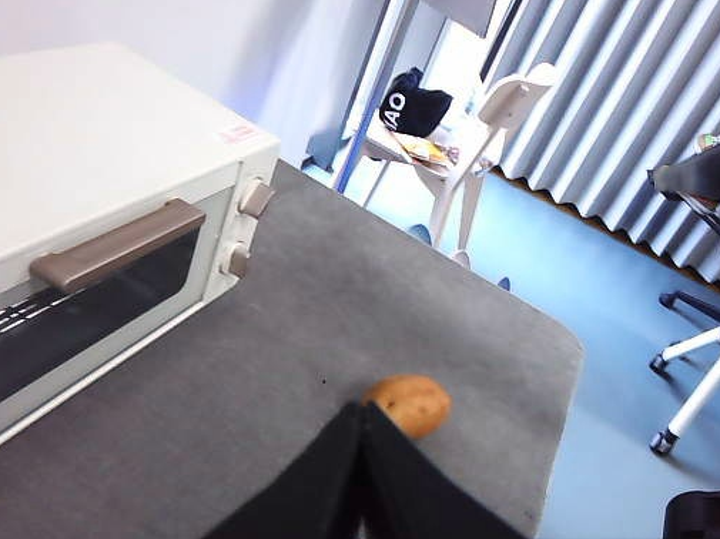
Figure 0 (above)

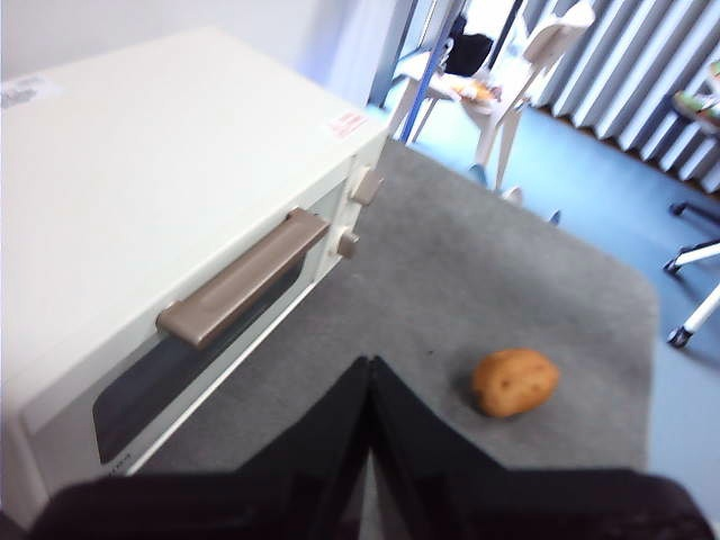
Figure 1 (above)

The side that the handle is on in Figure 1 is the left.
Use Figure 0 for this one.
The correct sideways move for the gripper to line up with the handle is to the left.
